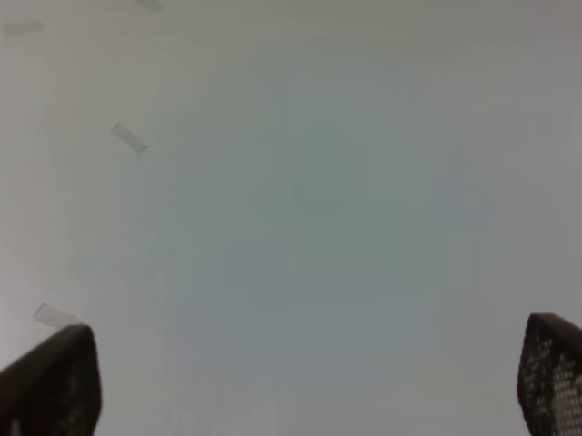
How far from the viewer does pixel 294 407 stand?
331 mm

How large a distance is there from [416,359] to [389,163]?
0.148m

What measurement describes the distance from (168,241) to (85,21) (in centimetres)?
21.1

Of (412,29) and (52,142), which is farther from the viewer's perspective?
(412,29)

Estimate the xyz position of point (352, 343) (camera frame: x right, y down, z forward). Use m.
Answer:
(0.037, 0.080, 0.352)

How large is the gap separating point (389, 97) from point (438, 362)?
0.703 ft

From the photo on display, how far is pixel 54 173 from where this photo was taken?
1.266ft

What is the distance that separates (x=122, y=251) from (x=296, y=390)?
0.144 m

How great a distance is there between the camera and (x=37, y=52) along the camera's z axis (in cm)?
43.3

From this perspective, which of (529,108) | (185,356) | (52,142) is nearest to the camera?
(185,356)

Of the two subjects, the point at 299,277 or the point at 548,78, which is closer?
the point at 299,277

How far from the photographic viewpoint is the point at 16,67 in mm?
424

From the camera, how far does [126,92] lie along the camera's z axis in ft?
1.397

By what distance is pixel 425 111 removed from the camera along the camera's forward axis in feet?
1.471

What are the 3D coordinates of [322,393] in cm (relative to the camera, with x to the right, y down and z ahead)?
(1.8, 10.6, 33.6)

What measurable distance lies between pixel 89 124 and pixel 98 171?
0.134 ft

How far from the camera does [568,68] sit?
1.604 ft

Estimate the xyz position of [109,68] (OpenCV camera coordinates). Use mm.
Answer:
(-143, -116, 434)

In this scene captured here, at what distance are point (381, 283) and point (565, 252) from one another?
0.459ft

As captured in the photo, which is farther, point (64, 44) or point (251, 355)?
point (64, 44)

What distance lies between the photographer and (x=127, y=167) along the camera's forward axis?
0.395 meters

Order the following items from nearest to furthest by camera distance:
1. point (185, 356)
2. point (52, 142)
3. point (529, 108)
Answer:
point (185, 356) < point (52, 142) < point (529, 108)

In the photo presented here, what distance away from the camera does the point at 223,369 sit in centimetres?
33.6
